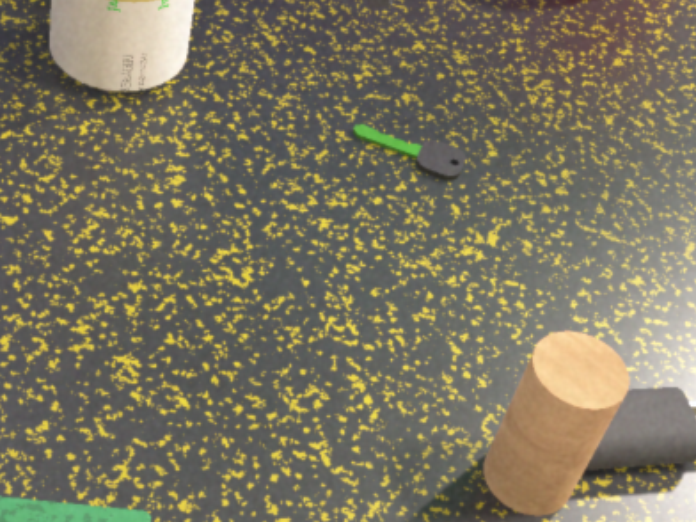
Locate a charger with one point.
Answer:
(657,430)

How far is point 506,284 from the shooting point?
555mm

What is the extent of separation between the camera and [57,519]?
405mm

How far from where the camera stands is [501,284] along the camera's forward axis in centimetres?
55.5

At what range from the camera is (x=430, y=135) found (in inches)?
24.00

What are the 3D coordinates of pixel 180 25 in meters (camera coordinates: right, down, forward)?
(-0.072, -0.101, 0.576)

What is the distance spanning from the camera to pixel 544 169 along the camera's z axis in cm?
60.8

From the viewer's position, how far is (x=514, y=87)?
64.4cm

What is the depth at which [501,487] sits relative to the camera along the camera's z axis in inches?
18.86

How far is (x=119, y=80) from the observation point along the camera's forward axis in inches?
22.78
